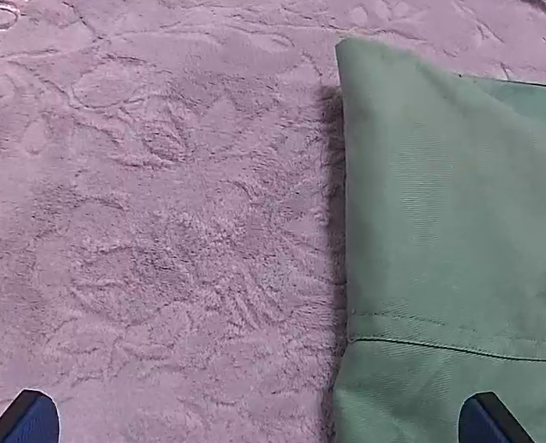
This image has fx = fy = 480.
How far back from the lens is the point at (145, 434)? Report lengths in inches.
5.1

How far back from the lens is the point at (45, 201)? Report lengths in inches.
6.4

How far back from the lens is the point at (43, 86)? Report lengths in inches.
7.4

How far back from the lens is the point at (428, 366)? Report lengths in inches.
5.7

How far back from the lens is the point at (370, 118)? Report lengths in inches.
6.9

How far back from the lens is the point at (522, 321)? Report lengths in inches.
6.3

